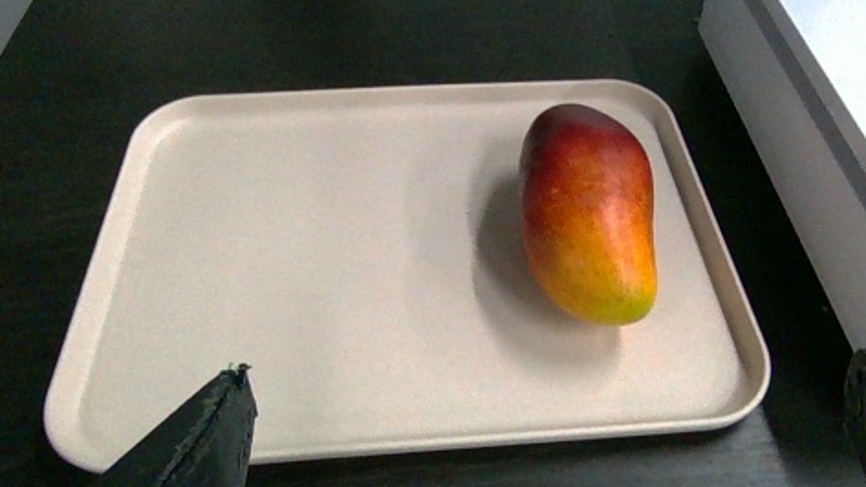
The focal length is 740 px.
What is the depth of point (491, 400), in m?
0.312
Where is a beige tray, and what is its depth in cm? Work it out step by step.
Pixel: (301, 288)
Edges: (81, 287), (728, 254)
Size in the image = sqrt((728 - 81)**2 + (287 - 254)**2) = 648 px
Actual size ~ 30.3 cm
Distance from the camera = focal length * actual size / size in the image = 740 * 30.3 / 648 = 34.6 cm
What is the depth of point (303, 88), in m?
0.451
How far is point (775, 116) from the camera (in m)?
0.372
